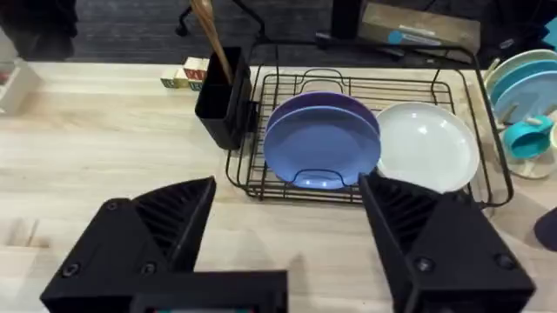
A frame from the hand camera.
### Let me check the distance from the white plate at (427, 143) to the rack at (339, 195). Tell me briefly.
Approximately 17.8 cm.

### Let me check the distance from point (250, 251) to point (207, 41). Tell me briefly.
Approximately 178.8 cm.

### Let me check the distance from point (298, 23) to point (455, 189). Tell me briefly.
Approximately 182.3 cm.

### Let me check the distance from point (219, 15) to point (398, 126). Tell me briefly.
Approximately 190.4 cm.

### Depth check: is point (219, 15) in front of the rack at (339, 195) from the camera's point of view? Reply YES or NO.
NO

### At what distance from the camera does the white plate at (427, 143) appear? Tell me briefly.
Around 55.0 cm.

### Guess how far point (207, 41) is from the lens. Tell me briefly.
Roughly 201.0 cm from the viewpoint.

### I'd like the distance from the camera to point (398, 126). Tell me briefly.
Approximately 56.4 cm.

